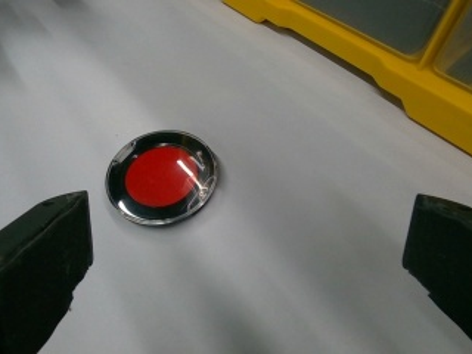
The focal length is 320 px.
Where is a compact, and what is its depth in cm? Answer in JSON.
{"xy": [161, 173], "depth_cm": 17.7}
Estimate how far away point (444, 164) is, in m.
0.176
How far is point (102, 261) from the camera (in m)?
0.158
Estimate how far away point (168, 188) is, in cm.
17.2
